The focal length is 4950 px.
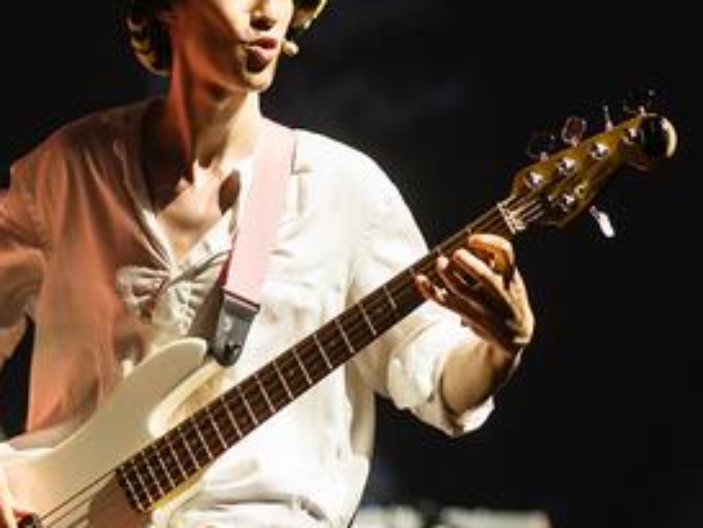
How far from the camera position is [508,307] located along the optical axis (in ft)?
24.6

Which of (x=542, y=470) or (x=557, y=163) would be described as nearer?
(x=557, y=163)

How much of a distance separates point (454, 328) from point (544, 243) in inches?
522

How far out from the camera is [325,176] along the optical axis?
828cm

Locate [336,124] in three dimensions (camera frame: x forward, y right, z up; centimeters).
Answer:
(2132, -7, 60)

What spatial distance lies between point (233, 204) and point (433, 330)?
0.39 m

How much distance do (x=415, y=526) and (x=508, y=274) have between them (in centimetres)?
1179

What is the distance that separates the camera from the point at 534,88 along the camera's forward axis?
69.6ft

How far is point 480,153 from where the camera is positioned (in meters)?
21.0

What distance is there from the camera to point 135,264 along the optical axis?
810 cm

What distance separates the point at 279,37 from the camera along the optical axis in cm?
817

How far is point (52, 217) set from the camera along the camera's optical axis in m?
8.40

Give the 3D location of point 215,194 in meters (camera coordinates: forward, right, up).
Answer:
(8.20, -0.23, 0.12)

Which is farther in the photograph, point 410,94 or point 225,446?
point 410,94

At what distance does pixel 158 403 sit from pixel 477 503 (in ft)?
45.9

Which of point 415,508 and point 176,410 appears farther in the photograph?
point 415,508

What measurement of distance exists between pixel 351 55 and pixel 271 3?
13190 mm

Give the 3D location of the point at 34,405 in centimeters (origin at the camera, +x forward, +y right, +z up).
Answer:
(825, -53, -24)

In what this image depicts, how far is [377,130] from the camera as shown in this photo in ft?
70.0

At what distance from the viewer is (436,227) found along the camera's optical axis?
20.3 m

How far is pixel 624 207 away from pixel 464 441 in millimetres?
1453
